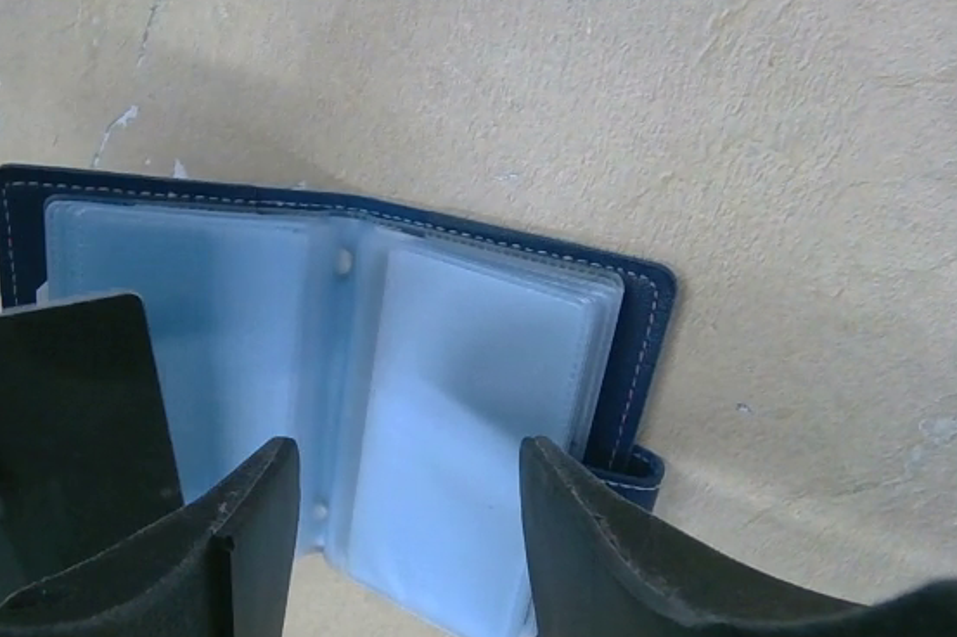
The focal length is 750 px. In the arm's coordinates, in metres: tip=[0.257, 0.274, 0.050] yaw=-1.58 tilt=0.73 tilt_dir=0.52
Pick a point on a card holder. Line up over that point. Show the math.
Card holder: pixel (393, 336)
Spot straight below the gripper: (457, 409)
Gap right in the picture ≈ -0.016 m
Gap up in the picture ≈ 0.016 m
Picture right, in the arm's axes = (cos(yaw), sin(yaw)) = (cos(-1.58), sin(-1.58)) = (-0.009, -1.000)
Picture up, in the arm's axes = (-sin(yaw), cos(yaw)) = (1.000, -0.009)
Move = gap right * picture right + gap up * picture up = -0.016 * (-0.009, -1.000) + 0.016 * (1.000, -0.009) = (0.016, 0.016) m
Target = tip + move = (0.257, 0.274) + (0.016, 0.016) = (0.273, 0.290) m
Length of the move = sqrt(0.016^2 + 0.016^2) = 0.023 m
Lined up before moving (within 0.02 m)? 0.023 >= 0.02, so no
